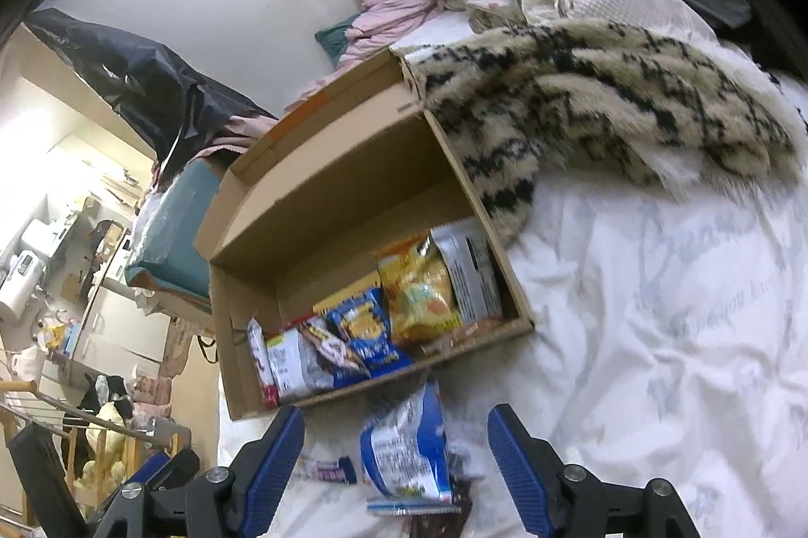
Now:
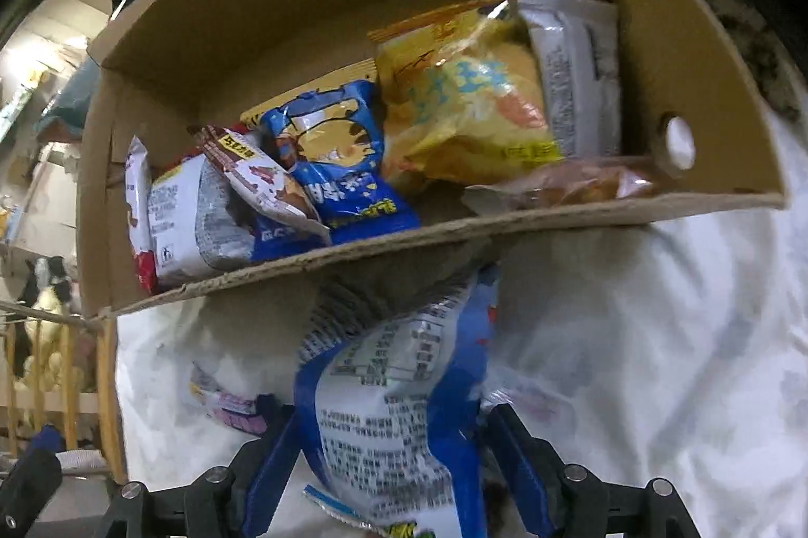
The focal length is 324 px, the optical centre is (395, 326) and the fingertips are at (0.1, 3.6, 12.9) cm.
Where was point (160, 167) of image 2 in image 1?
[267, 334]
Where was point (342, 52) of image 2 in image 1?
[357, 259]
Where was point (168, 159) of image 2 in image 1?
[270, 329]
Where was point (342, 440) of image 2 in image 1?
[383, 452]
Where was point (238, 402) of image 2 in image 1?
[328, 464]
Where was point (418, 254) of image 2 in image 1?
[409, 377]
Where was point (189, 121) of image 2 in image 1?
[273, 300]
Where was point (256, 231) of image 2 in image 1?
[333, 372]
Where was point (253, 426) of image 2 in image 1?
[337, 475]
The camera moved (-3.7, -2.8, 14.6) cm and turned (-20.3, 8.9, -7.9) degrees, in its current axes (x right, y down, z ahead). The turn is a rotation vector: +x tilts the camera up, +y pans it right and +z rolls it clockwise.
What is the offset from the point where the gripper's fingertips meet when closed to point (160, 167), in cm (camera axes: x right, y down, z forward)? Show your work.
Same point in image 1: (267, 334)
Lens distortion: too large to triangulate
Depth by eye: about 16.0 cm
Right of the camera: about -16.4 cm
Down from the camera: about -11.1 cm
From the fingertips = (right, down, depth) - fingertips = (-16.4, -11.1, 16.0) - (0.1, 3.6, 12.9) = (-16.5, -14.7, 3.1) cm
Would closing now pinch that exact spot? no
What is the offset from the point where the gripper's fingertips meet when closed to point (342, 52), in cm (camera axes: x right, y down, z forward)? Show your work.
Same point in image 1: (357, 259)
Lens distortion: too large to triangulate
Depth by eye: about 14.1 cm
Right of the camera: about -3.2 cm
Down from the camera: about -16.6 cm
From the fingertips = (right, down, depth) - fingertips = (-3.2, -16.6, 14.1) - (0.1, 3.6, 12.9) = (-3.3, -20.2, 1.2) cm
Would closing now pinch that exact spot? no
